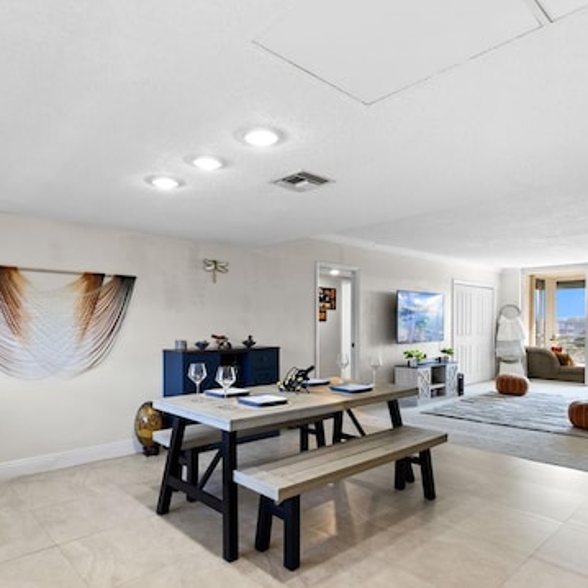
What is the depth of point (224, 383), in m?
2.934
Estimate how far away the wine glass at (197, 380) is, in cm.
323.8
